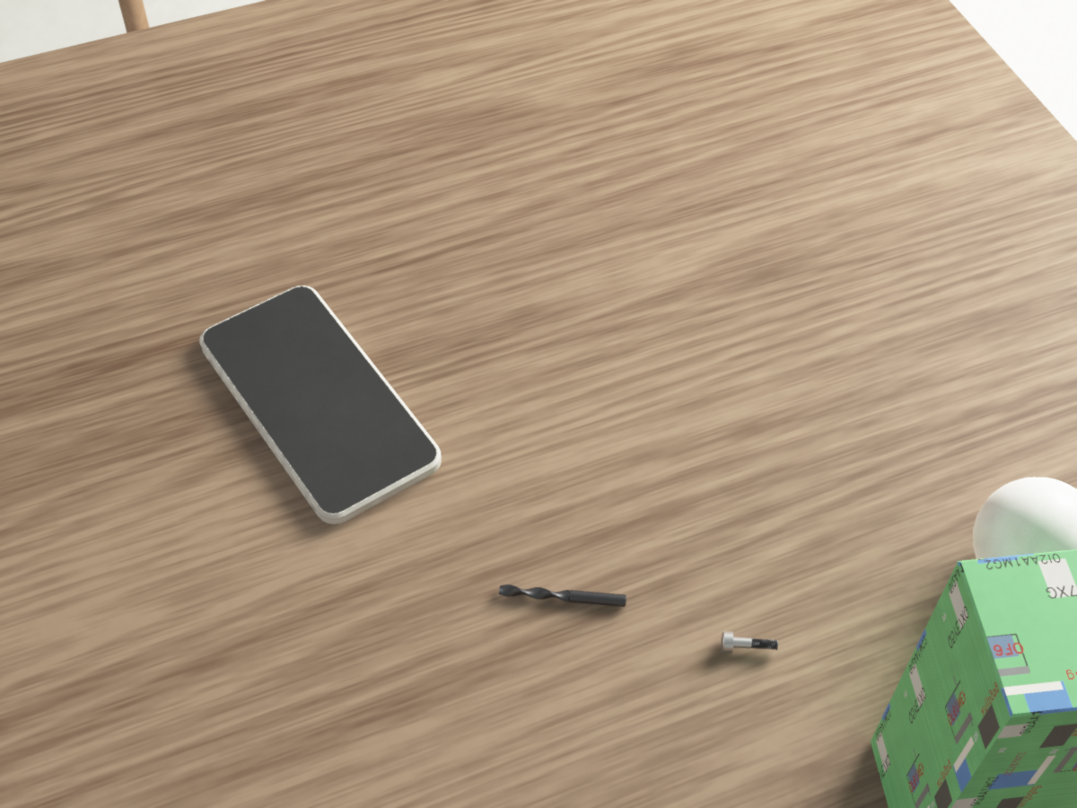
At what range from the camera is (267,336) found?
2.495 ft

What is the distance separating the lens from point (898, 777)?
602 millimetres

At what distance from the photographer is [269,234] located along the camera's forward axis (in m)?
0.815

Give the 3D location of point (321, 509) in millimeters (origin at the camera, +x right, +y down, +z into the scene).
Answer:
(-105, 51, 697)

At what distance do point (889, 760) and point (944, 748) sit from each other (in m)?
0.072

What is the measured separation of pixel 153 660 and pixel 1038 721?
384 mm

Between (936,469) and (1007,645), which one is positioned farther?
(936,469)

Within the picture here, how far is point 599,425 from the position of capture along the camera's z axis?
0.740 metres

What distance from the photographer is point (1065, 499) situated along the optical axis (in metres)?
0.649

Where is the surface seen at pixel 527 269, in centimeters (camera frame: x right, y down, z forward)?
(-0.6, -7.5, 80.2)

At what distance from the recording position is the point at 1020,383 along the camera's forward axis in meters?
0.760

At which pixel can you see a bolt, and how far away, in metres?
(745, 643), 0.659 metres

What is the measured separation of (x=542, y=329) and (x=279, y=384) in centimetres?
14.3

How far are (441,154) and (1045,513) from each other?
0.405 metres

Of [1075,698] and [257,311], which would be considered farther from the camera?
[257,311]

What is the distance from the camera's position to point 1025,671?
1.598 ft

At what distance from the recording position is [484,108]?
0.881 metres

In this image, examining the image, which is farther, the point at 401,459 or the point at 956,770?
the point at 401,459
